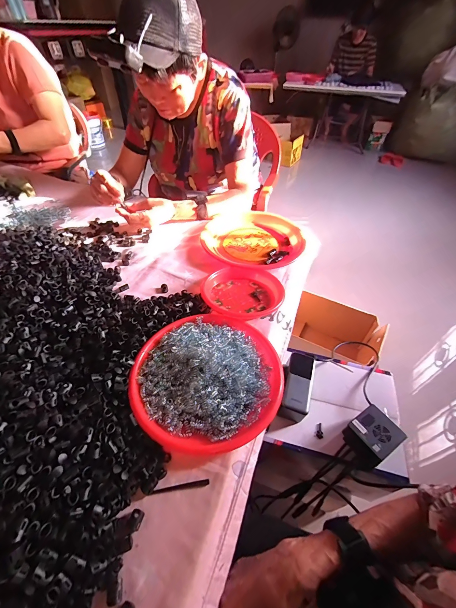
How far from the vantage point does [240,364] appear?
0.425 metres

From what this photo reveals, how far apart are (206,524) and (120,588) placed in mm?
98

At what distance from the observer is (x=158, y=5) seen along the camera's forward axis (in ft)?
1.681

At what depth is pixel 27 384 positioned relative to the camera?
0.369 m

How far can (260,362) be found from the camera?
17.27 inches

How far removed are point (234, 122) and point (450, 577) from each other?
35.70 inches

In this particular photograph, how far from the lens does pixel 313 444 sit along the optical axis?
0.513 metres

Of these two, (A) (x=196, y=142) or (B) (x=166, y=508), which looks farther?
(A) (x=196, y=142)

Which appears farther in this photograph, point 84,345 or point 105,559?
point 84,345

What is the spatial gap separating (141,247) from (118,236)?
81 millimetres

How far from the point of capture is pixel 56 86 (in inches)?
39.16

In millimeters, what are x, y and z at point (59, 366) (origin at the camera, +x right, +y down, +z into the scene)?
(-264, 98, 424)

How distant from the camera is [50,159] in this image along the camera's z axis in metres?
1.087

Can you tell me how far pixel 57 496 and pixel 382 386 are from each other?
0.615 metres

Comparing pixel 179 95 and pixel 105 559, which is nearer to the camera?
pixel 105 559

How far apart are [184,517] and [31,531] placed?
0.501 ft

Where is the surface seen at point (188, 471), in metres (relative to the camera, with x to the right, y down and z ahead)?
(-0.050, 0.213, 0.343)

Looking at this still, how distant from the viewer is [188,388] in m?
0.396

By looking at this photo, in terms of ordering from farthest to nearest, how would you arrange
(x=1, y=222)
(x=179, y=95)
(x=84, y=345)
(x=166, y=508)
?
1. (x=1, y=222)
2. (x=179, y=95)
3. (x=84, y=345)
4. (x=166, y=508)

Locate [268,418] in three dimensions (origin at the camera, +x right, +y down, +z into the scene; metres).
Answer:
(0.057, 0.160, 0.377)

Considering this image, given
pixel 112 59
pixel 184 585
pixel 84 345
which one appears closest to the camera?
pixel 184 585

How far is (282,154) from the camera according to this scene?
248.9 centimetres

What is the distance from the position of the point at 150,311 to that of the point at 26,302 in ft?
0.677
